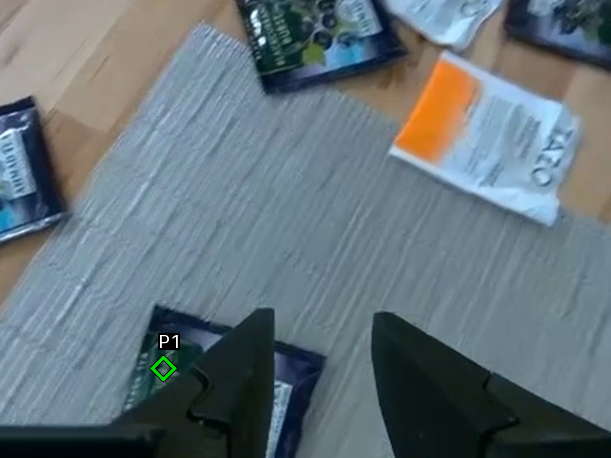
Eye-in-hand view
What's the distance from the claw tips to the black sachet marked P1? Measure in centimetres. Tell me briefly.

It measures 11 centimetres.

